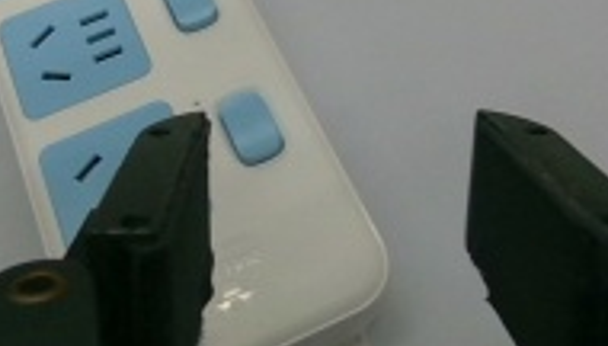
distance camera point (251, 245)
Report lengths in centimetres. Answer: 15.7 cm.
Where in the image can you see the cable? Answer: This photo doesn't show any cable.
